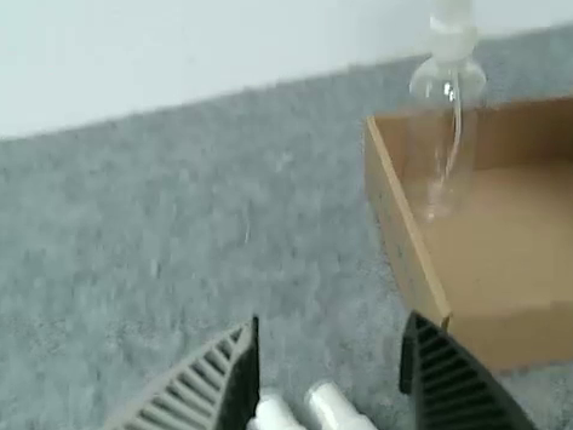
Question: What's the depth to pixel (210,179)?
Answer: Close to 44.7 centimeters.

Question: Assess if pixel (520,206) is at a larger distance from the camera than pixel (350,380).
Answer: Yes

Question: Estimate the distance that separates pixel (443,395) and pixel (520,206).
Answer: 31.4 centimeters or so.

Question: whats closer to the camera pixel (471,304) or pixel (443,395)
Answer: pixel (443,395)

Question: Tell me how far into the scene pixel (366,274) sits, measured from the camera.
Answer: Roughly 35.5 centimeters.

